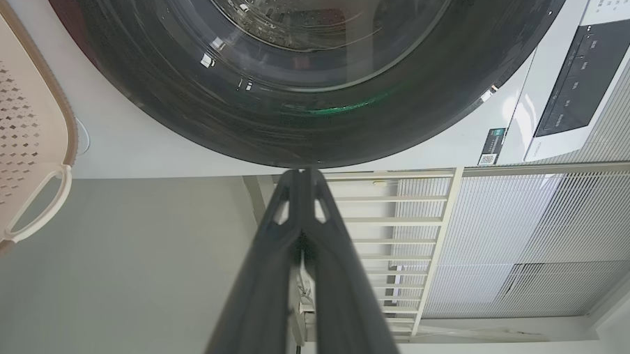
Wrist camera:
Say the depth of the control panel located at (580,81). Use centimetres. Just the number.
36.5
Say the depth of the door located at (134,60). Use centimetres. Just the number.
37.2
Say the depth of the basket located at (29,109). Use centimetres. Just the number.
42.9
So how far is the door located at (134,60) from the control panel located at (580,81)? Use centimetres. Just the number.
49.0
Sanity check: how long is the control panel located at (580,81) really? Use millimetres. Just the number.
131
